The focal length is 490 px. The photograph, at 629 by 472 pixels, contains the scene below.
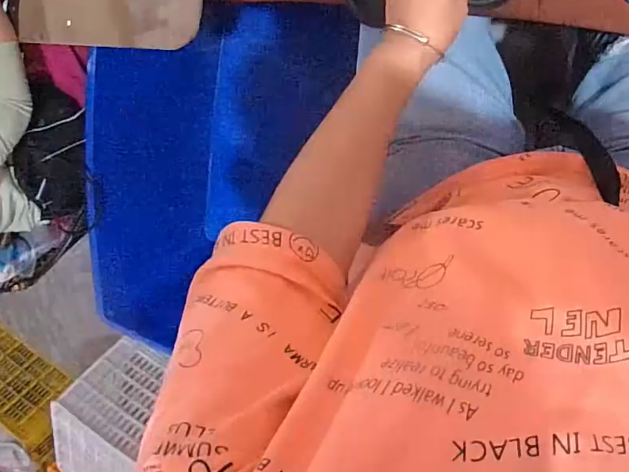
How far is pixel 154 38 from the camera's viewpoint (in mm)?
497

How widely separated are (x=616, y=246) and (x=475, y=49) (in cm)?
26.9

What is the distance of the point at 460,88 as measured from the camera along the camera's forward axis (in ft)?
1.407

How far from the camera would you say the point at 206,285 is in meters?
0.313

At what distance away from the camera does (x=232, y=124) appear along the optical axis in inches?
44.78

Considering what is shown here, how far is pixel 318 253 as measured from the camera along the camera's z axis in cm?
31.7

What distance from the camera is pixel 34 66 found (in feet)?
2.328

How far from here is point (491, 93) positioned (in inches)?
17.36

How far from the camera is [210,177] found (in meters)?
1.150

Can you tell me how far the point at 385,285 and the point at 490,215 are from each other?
0.279 ft

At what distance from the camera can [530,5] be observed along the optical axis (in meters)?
0.380

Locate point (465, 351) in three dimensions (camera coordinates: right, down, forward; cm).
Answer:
(7.0, 5.7, 22.3)

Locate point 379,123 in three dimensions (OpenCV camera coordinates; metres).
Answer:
(0.046, -0.080, 0.341)

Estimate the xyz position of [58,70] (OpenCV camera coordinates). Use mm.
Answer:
(-439, -250, 703)
